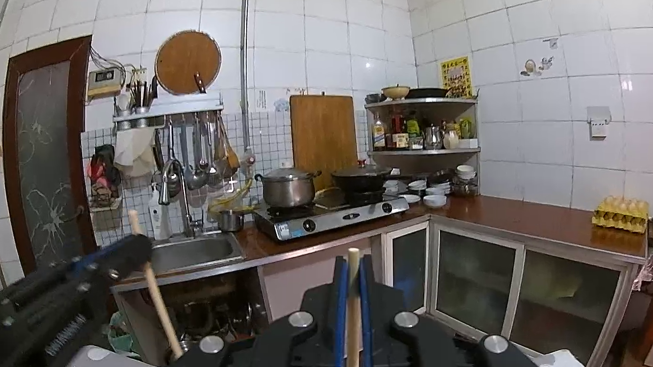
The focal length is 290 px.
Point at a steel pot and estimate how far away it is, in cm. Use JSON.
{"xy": [288, 187], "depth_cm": 125.5}
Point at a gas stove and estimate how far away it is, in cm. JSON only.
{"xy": [325, 215], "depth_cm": 124.8}
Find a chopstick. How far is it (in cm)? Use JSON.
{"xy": [150, 278], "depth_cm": 15.0}
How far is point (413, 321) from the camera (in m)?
0.077
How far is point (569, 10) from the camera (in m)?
1.042
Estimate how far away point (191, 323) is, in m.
1.262
